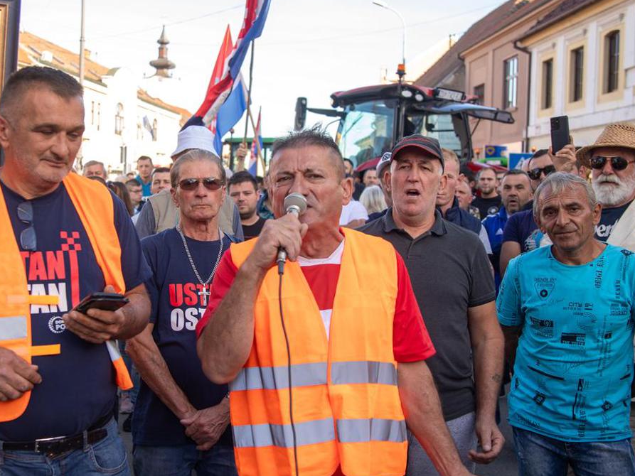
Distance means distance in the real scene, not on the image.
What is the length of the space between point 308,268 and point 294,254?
40cm

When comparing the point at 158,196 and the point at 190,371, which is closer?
the point at 190,371

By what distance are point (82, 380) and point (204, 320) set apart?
43 cm

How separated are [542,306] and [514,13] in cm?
3671

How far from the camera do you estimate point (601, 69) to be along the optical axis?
27.2 meters

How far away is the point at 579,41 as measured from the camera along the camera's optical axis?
2881cm

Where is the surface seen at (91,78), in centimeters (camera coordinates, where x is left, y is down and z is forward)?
(1350, -954, 4448)

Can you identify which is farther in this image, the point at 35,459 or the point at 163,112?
the point at 163,112

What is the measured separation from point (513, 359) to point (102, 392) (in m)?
2.45

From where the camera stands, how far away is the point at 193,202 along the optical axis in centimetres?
370

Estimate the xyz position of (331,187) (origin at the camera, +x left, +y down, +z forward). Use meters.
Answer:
(-0.04, -0.17, 2.56)

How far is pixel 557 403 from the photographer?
354 centimetres

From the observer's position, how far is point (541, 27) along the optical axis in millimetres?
30963

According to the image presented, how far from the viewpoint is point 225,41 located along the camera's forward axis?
9094 mm

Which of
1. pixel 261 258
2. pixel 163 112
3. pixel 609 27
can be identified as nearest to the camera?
pixel 261 258

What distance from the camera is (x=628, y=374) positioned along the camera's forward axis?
361 cm

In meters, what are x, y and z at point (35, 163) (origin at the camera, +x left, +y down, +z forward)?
(0.88, -0.23, 2.31)

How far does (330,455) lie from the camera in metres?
2.40

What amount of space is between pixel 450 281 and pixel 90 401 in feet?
6.06

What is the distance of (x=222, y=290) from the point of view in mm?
2546

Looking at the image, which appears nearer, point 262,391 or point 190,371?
point 262,391

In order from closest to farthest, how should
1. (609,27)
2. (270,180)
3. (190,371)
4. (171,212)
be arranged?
(270,180) < (190,371) < (171,212) < (609,27)

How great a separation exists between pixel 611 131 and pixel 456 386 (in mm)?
1819
